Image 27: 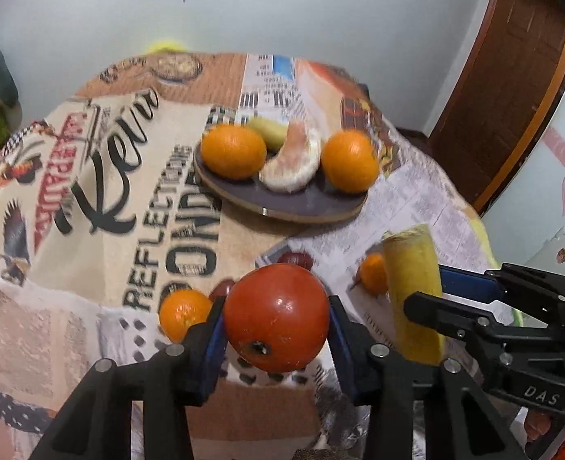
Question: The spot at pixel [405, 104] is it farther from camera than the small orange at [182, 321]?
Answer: Yes.

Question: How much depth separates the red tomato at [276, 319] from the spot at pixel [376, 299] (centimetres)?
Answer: 10.8

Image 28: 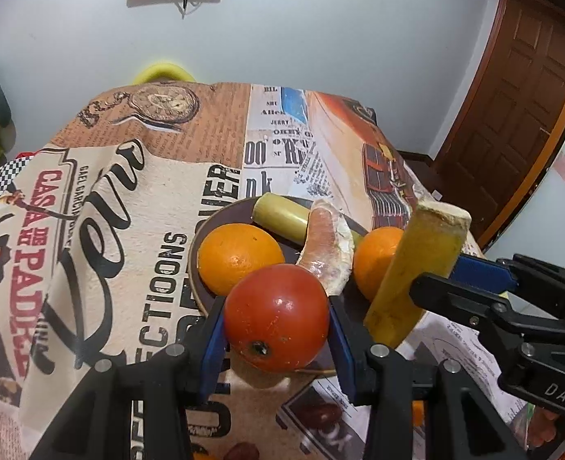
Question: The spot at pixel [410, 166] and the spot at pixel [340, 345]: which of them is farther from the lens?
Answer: spot at pixel [410, 166]

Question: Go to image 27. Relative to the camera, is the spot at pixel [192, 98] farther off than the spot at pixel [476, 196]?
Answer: No.

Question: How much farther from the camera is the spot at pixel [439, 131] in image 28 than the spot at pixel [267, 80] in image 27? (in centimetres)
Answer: 132.3

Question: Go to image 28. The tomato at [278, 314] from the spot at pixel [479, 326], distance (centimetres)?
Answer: 8.8

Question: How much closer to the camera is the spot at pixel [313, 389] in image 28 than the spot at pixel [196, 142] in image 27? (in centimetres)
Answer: 14.0

